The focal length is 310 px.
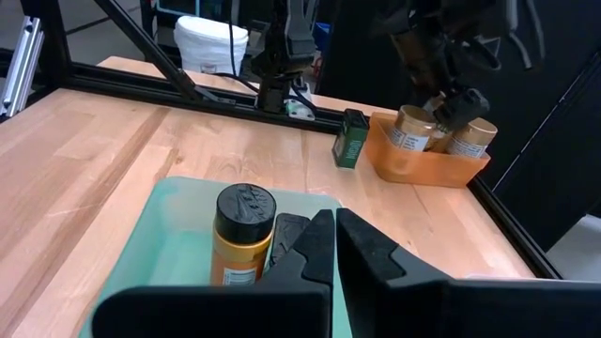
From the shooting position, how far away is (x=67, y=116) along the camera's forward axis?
449mm

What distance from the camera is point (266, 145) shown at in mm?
507

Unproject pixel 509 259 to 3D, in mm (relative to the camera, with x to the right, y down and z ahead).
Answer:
(279, 120, 406)

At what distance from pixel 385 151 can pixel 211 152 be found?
268 millimetres

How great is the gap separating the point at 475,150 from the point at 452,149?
34 mm

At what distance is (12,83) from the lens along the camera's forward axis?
428mm

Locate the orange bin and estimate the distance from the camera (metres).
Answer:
[427, 161], 0.480 metres

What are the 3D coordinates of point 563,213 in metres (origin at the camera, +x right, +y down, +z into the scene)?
(1.305, 0.215, 1.503)

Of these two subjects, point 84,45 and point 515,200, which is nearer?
point 515,200

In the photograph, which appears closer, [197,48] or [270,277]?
[270,277]

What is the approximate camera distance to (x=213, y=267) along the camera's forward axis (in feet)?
0.816

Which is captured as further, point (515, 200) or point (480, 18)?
point (515, 200)

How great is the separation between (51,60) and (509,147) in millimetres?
1520

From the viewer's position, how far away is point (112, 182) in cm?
36.2

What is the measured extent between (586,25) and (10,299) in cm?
148.7

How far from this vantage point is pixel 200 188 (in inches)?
11.87

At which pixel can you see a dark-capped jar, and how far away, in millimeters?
[242, 234], 216 millimeters

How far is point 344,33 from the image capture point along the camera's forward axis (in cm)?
122.9

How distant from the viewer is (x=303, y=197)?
0.320 m
